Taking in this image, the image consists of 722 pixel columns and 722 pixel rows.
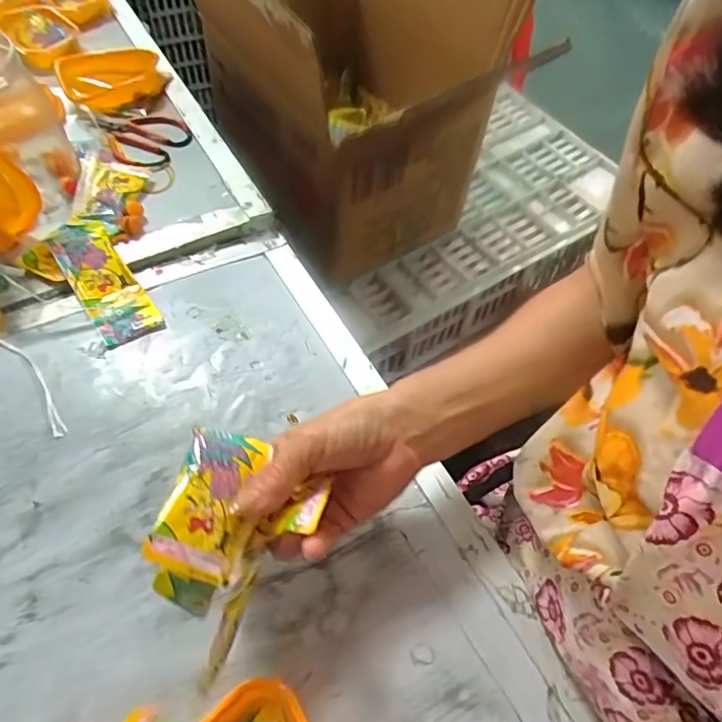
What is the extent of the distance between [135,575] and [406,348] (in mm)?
532

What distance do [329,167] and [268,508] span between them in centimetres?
47.5

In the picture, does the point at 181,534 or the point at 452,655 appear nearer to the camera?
the point at 181,534

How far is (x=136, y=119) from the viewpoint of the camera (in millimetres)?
607

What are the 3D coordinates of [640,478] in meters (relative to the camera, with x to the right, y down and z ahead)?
(0.124, 0.052, 0.250)

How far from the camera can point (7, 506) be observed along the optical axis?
1.264 feet

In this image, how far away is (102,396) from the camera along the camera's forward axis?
431 millimetres

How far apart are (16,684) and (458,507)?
298mm

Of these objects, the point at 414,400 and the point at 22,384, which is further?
the point at 22,384

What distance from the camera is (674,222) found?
9.46 inches

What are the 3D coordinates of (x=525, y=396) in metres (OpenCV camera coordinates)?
(0.108, 0.024, 0.370)

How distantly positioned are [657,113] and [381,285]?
59.5 cm

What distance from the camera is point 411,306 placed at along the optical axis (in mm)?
808

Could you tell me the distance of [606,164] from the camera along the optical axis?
96.6cm

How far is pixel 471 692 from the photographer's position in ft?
1.146

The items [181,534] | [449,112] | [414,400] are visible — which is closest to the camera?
[181,534]

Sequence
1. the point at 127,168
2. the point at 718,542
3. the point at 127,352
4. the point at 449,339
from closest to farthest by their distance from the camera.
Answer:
the point at 718,542, the point at 127,352, the point at 127,168, the point at 449,339

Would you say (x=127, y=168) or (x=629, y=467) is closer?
(x=629, y=467)

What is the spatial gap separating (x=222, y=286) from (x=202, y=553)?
0.273m

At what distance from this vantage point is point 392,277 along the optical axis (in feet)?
2.733

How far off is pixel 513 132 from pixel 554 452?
2.782 feet

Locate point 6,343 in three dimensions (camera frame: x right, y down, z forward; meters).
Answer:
(-0.283, -0.014, 0.450)

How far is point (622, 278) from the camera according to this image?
1.005ft
